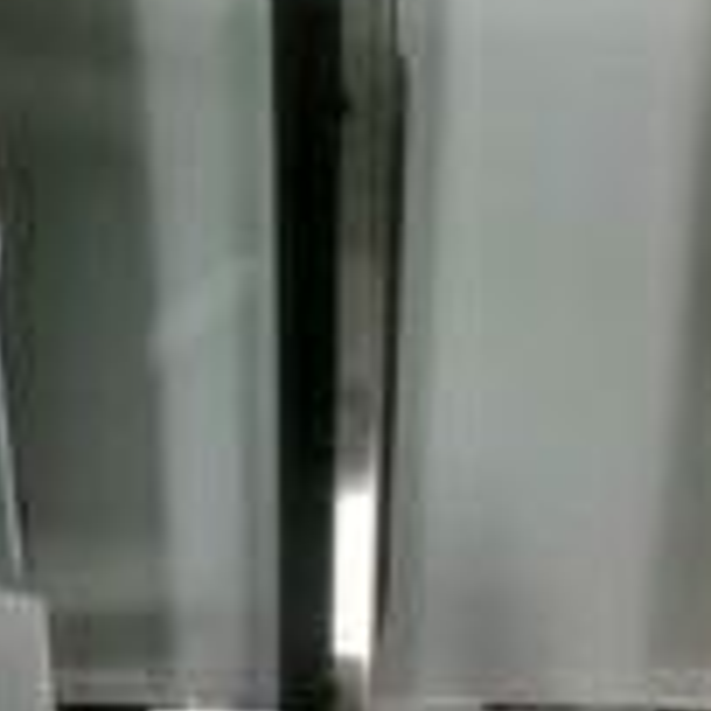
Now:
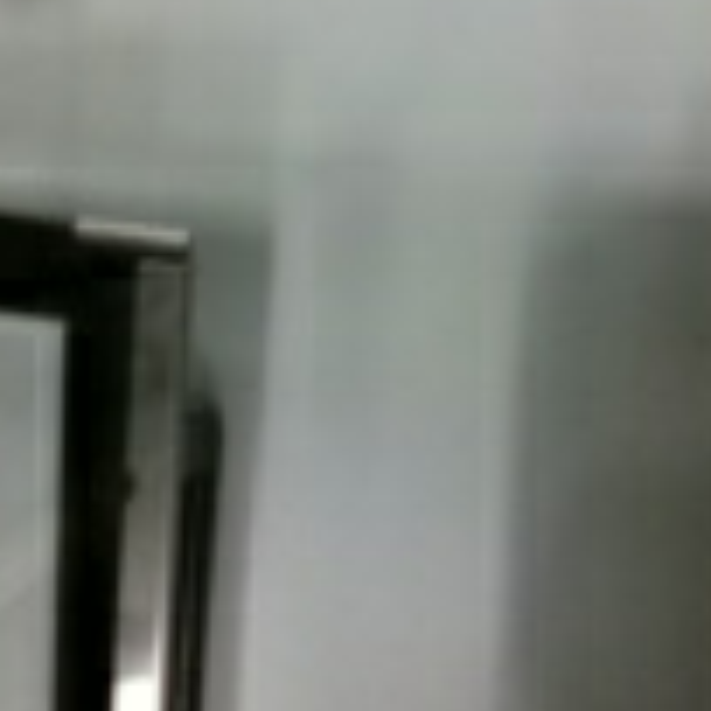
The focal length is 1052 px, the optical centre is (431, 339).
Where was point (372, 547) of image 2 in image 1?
[556, 208]
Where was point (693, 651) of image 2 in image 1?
out of view
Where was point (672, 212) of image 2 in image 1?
out of view
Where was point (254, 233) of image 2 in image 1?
out of view
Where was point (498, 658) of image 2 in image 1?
[681, 318]
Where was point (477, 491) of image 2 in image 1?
[663, 143]
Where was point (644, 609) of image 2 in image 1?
out of view
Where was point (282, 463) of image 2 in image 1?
[463, 122]
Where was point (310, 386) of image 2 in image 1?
[491, 36]
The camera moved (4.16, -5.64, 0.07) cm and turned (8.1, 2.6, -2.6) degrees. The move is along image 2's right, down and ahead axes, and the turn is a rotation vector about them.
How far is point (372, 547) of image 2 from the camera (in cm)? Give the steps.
In image 1: (556, 208)
Lens distortion: small
Without the rotation = (556, 208) rotated by (-8.1, -2.6, 2.6) degrees = (509, 362)
Shift in y = 362 - 547 = -185 px
Pixels from centre = 362 - 339 = 23 px
Depth = (focal length * move down - pixels from centre * move ahead) / shift = (1052 * (-5.64) - 23 * 0.07) / (-185) = (-5933.28 - 1.61) / (-185) = -5934.89 / (-185) = 32.1 cm
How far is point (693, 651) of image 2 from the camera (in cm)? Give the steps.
In image 1: out of view, so can't triangulate
Depth by eye ~ 33.4 cm
